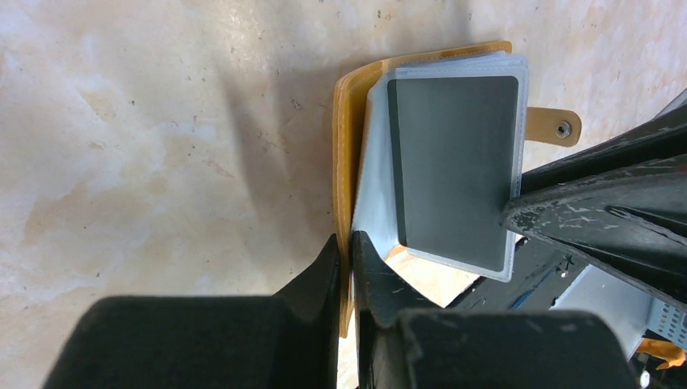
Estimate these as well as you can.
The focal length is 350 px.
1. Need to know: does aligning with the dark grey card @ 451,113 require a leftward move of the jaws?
no
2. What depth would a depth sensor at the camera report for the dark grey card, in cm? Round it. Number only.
14
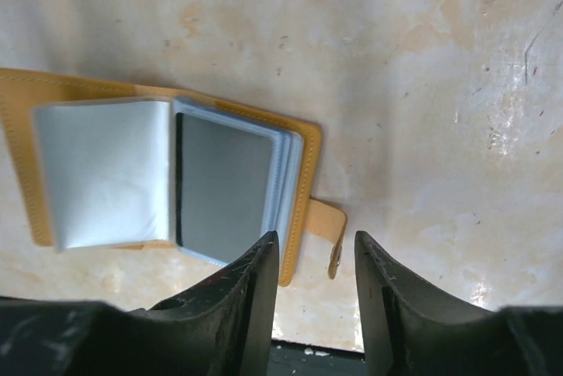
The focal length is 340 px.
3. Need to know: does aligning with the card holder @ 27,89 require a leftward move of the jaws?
yes
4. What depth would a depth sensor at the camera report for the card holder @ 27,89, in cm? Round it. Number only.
15
